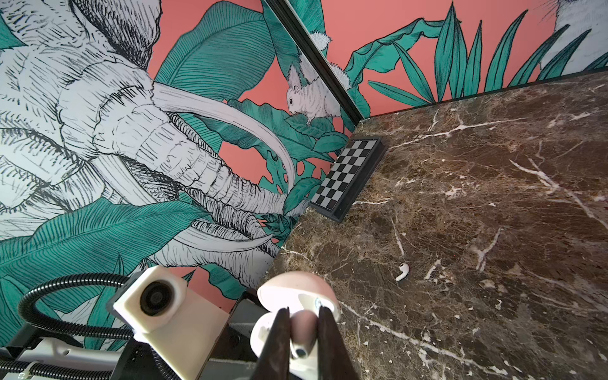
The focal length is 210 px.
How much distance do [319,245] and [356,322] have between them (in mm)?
208

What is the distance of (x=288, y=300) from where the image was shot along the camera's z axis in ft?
0.38

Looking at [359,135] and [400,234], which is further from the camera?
[359,135]

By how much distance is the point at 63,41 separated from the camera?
0.42 m

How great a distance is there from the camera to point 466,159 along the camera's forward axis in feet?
1.36

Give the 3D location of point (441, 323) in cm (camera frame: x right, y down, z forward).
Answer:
(20.1, 17.0, 30.5)

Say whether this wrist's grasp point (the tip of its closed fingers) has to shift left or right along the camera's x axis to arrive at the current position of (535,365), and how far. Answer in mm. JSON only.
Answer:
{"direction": "right", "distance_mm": 256}

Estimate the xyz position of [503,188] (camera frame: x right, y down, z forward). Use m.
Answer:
(0.327, -0.013, 0.344)

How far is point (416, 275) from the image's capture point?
0.36 m

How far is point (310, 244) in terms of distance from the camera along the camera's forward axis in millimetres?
599

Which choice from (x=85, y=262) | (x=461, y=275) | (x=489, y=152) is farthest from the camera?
(x=85, y=262)

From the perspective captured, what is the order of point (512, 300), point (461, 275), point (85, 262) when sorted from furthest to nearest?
point (85, 262), point (461, 275), point (512, 300)

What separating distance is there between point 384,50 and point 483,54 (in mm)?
217

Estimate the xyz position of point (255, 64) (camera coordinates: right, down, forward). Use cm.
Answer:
(-13.5, -36.3, 62.3)

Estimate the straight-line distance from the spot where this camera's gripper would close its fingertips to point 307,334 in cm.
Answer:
1.0

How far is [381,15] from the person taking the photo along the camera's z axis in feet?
1.66

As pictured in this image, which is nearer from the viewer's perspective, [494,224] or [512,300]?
[512,300]

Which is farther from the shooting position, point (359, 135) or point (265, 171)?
point (359, 135)

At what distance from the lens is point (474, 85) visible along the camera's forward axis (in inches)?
19.68

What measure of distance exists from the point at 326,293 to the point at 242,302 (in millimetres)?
105

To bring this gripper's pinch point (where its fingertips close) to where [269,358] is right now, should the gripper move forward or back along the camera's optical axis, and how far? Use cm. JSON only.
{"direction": "back", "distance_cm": 3.1}

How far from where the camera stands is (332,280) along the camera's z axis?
478 millimetres

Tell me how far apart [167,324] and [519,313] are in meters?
0.38

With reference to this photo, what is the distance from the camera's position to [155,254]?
1.836 ft

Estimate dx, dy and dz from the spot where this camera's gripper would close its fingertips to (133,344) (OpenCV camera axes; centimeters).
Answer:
(-15.4, 7.7, 10.2)

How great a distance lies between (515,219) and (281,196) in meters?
0.56

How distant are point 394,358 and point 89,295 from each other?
2.199 feet
